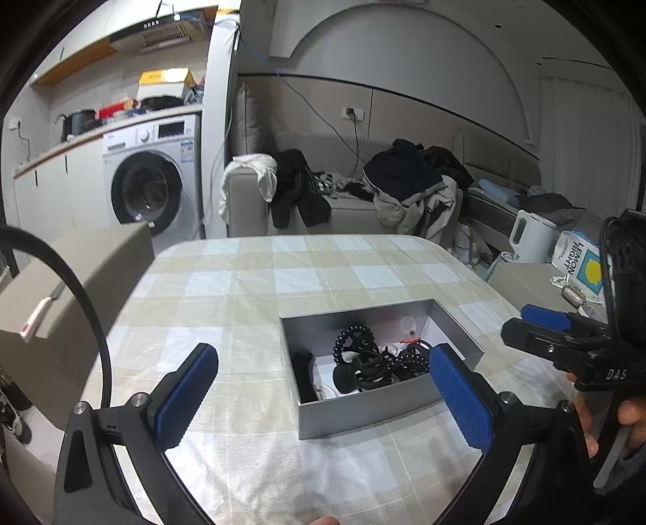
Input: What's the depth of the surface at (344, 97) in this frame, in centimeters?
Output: ~151 centimeters.
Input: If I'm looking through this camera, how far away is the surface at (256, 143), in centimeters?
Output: ~123 centimeters.
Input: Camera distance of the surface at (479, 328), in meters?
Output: ~0.32 meters.
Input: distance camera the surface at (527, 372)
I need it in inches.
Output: ~9 inches.
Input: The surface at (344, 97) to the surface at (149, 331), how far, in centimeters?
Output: ~192 centimeters.
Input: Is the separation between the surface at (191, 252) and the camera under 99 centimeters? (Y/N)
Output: Y.
